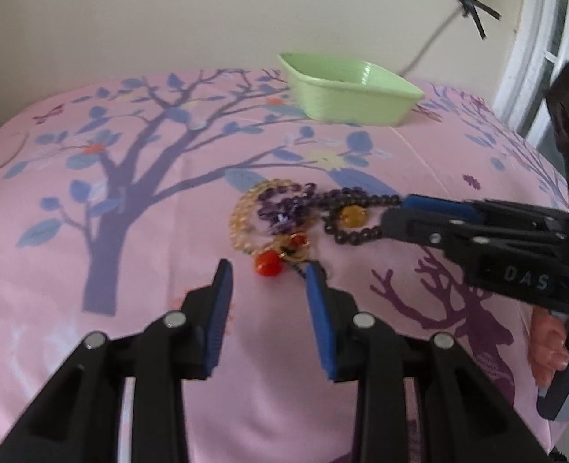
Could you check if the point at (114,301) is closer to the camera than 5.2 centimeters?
no
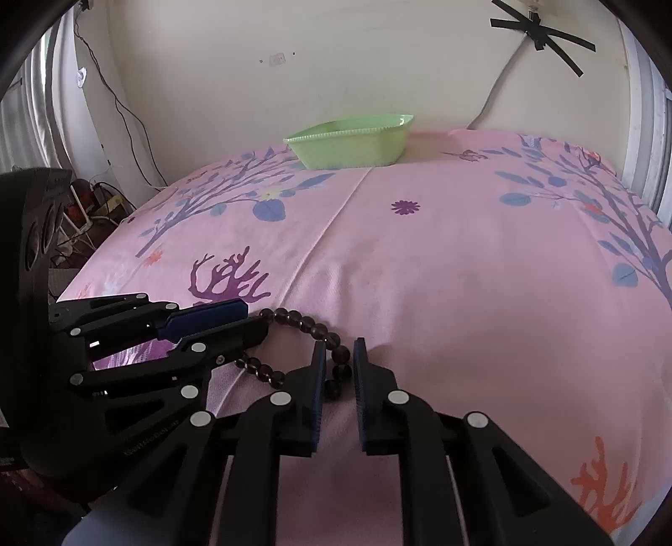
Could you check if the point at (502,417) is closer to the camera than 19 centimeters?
yes
